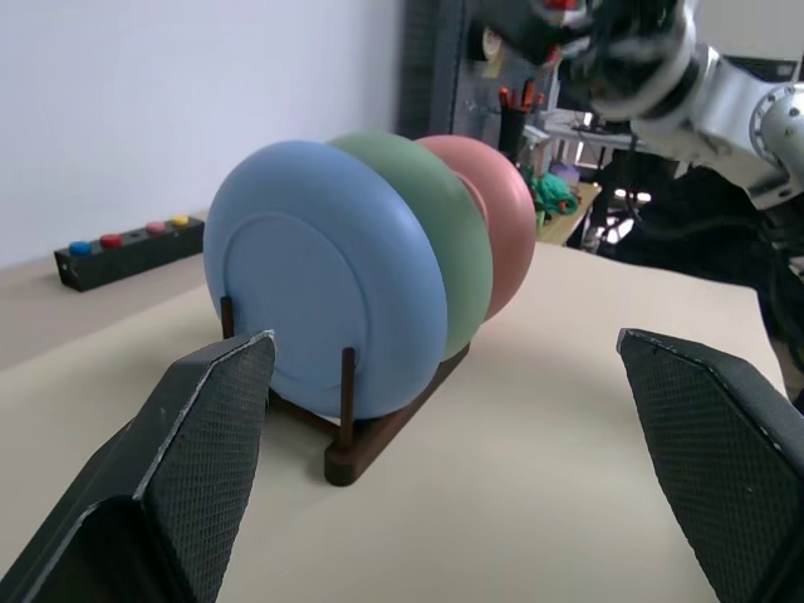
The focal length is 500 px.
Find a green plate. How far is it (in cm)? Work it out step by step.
Location: (440, 200)
Edge pixels: (380, 133), (481, 322)
Span in the image = √((481 − 380)² + (322 − 133)²) = 214 px
True span ≈ 13.2 cm
Depth = focal length × true span ÷ span in the image = 500 × 13.2 ÷ 214 = 30.8 cm
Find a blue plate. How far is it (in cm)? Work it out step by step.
Location: (322, 256)
Edge pixels: (242, 163), (414, 396)
Span in the image = √((414 − 242)² + (396 − 163)²) = 290 px
True span ≈ 16.0 cm
Depth = focal length × true span ÷ span in the image = 500 × 16.0 ÷ 290 = 27.6 cm
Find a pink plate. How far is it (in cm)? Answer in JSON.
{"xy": [475, 156], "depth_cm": 34.9}
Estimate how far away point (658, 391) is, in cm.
8.7
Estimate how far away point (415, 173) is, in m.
0.285
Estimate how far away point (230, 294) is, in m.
0.301
